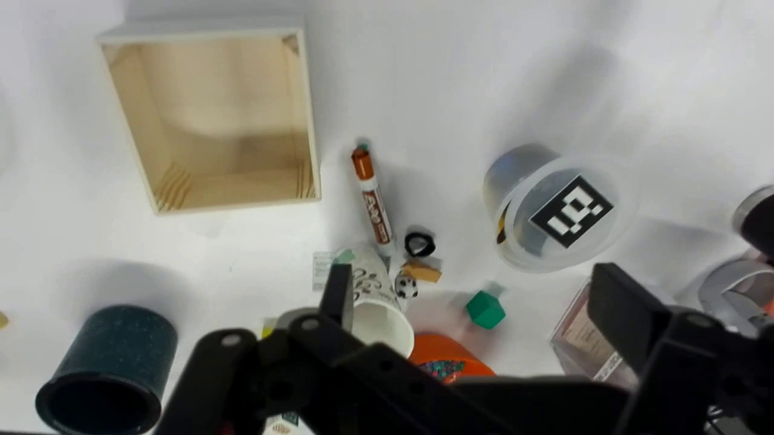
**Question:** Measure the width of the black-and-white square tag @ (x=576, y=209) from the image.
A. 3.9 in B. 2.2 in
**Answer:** B

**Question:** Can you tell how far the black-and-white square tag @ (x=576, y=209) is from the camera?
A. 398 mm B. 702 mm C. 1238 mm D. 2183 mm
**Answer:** A

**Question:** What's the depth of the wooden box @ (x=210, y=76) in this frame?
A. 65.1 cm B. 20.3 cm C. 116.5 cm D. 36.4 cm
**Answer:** D

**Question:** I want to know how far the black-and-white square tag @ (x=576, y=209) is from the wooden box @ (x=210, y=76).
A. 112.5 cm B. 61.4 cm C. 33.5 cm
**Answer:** C

